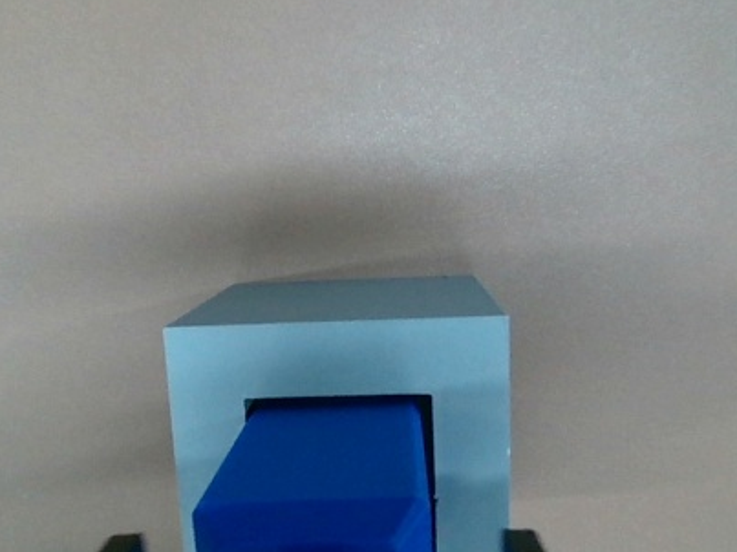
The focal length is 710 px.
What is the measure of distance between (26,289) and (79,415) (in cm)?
5.2

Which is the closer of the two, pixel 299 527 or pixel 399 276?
pixel 299 527

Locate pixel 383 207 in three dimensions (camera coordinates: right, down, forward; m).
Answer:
(0.005, -0.025, 0.258)

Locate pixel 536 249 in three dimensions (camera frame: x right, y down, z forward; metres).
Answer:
(0.062, -0.010, 0.258)

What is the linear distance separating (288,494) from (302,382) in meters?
0.053

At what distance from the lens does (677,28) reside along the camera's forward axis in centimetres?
24.7

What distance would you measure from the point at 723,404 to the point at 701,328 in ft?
0.103

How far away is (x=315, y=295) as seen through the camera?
233mm

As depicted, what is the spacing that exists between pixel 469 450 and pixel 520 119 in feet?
0.407

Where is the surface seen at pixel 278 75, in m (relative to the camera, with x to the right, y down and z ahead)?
(-0.032, -0.072, 0.254)

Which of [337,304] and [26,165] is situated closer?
[337,304]

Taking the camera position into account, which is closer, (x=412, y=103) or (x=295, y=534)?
(x=295, y=534)

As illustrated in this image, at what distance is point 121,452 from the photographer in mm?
274

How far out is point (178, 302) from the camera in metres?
0.266

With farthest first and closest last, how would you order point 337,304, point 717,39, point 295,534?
point 717,39
point 337,304
point 295,534

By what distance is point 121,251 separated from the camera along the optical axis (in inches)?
10.39

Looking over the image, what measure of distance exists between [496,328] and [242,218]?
115mm

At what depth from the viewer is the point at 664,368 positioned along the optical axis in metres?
0.262

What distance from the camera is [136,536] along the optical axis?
0.463 ft

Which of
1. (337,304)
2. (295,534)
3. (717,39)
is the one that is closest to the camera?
(295,534)

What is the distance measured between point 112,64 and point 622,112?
0.603 feet

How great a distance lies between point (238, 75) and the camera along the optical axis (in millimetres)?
254

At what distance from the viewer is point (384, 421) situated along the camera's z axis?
18.2 cm
